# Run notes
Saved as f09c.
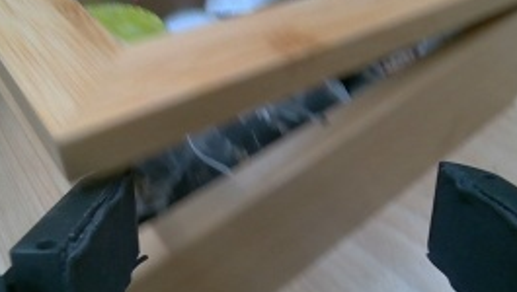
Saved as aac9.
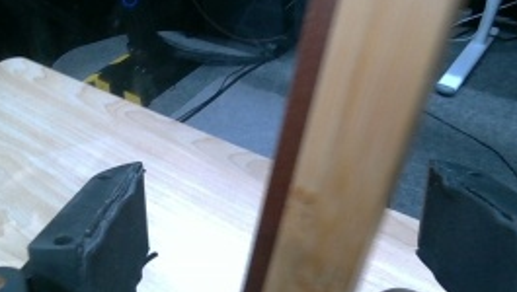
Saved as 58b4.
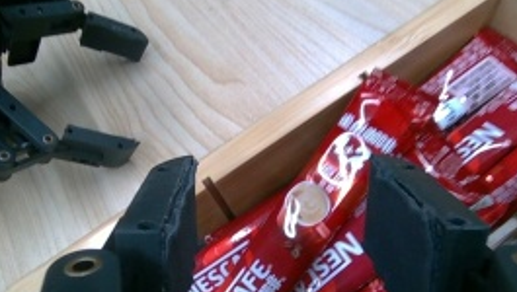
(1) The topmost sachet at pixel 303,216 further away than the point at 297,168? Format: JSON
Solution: {"answer": false}
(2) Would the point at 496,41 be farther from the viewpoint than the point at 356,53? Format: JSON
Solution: {"answer": false}
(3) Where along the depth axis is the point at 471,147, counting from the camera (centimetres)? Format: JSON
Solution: {"answer_cm": 15.6}
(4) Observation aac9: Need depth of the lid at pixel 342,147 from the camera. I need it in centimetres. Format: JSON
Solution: {"answer_cm": 8.1}
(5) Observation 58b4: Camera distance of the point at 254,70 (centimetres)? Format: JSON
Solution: {"answer_cm": 26.5}
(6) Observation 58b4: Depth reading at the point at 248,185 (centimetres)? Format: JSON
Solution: {"answer_cm": 15.8}
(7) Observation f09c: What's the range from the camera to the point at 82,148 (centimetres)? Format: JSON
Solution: {"answer_cm": 7.7}
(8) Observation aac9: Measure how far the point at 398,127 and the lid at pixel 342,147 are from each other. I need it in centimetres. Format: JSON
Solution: {"answer_cm": 1.1}
